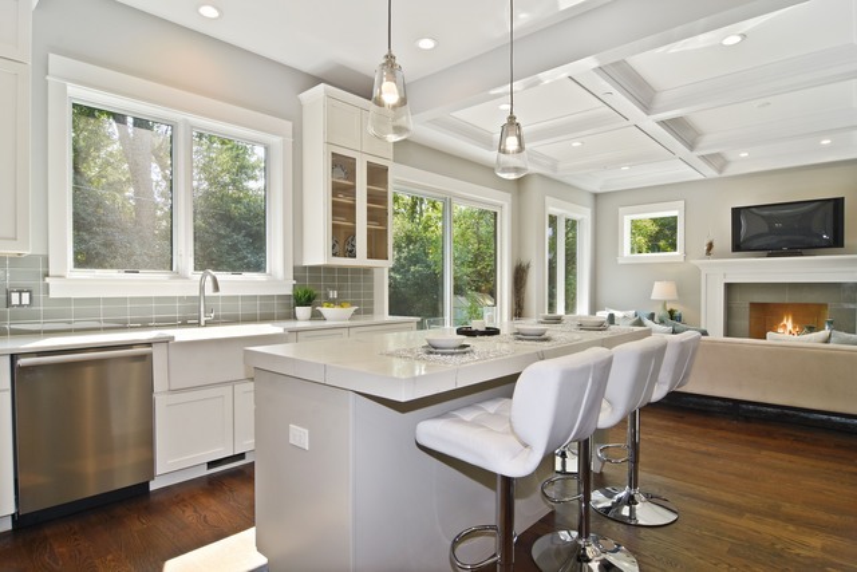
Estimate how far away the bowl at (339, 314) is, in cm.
379.0
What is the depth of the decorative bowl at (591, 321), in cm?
300.0
